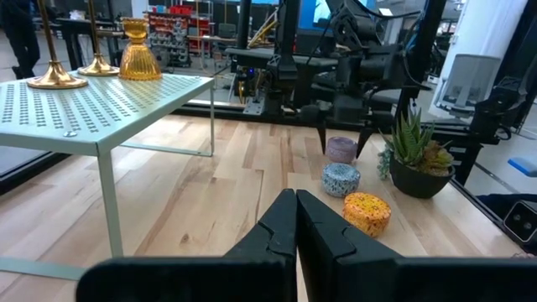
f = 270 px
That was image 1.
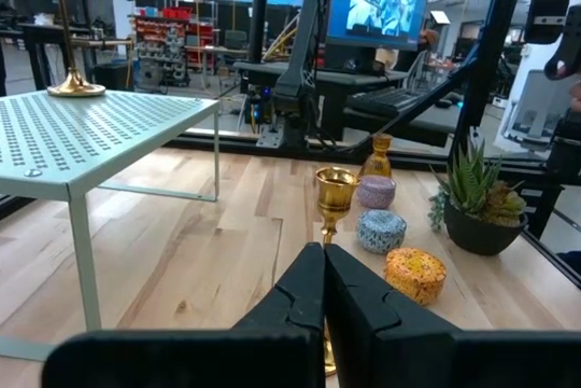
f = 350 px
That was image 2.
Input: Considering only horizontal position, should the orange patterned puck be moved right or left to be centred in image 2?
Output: Left.
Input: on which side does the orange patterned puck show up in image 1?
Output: Right.
